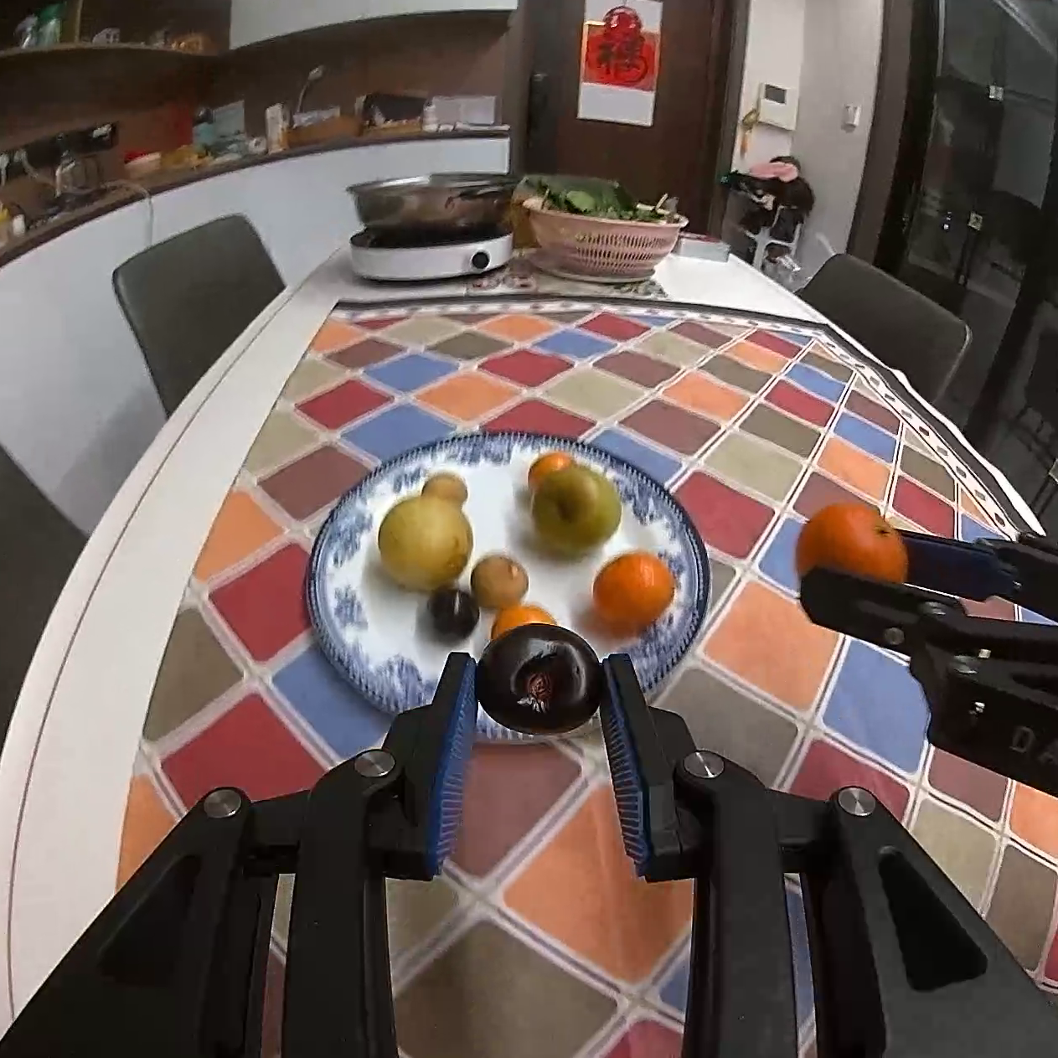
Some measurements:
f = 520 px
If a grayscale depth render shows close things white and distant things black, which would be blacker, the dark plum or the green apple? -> the green apple
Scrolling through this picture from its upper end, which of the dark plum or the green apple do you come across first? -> the green apple
